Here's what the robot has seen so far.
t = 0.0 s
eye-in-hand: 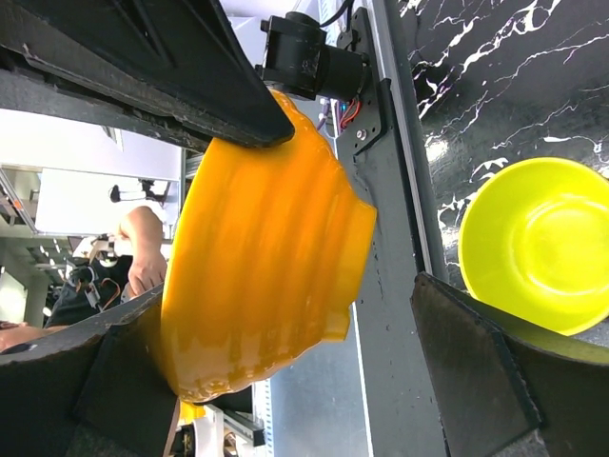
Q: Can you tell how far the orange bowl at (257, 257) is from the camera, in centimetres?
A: 10.3cm.
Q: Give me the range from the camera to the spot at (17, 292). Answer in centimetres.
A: 427.5cm.
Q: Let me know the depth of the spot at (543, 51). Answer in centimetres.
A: 28.6cm.
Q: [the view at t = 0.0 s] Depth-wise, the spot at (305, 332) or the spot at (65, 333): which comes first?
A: The spot at (65, 333).
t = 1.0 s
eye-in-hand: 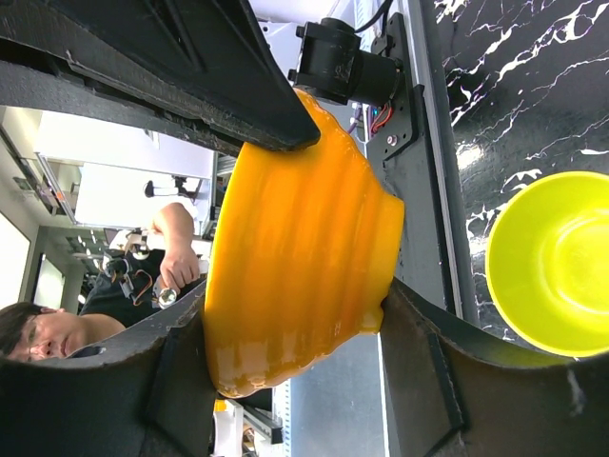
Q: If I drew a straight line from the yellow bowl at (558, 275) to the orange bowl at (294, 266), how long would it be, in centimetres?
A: 25.3cm.
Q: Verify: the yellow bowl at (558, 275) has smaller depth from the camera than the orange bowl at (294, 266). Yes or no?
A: No.
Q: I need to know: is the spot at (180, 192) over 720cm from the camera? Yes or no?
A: No.
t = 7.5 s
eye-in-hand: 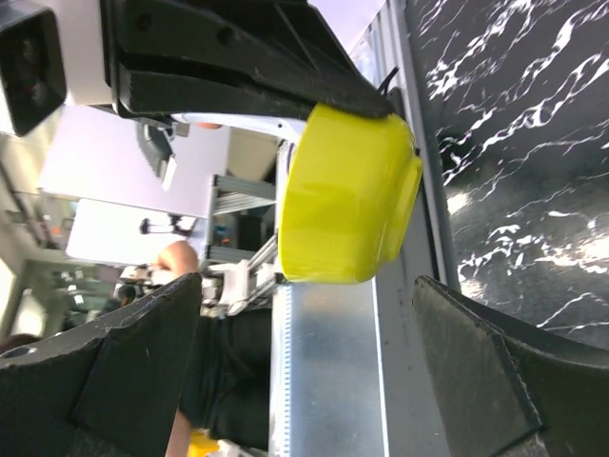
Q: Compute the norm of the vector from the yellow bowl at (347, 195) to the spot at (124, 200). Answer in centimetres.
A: 241.7cm.
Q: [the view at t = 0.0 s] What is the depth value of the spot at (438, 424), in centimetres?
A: 35.9cm.
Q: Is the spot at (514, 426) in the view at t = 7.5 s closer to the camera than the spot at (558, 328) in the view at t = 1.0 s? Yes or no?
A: Yes.
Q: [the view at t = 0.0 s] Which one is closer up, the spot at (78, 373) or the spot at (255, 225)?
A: The spot at (78, 373).
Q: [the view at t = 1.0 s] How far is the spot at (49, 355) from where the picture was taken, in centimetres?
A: 112.4cm.
